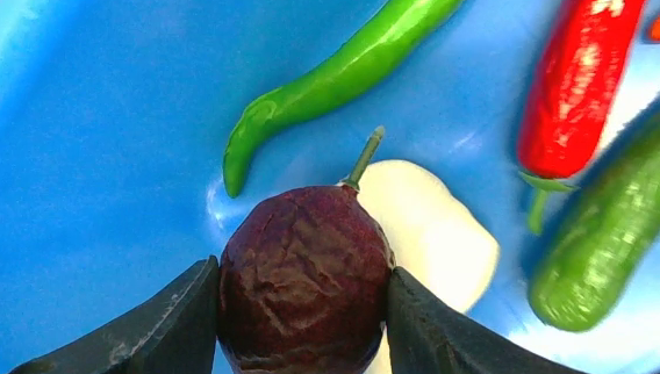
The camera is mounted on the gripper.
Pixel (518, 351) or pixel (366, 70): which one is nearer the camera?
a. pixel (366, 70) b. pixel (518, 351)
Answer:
b. pixel (518, 351)
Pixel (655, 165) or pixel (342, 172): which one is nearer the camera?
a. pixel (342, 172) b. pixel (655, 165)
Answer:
b. pixel (655, 165)
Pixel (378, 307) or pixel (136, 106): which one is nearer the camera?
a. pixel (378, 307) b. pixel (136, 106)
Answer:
a. pixel (378, 307)
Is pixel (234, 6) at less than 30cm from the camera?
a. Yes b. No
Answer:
a. Yes
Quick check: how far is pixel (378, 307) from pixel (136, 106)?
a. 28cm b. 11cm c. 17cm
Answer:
b. 11cm
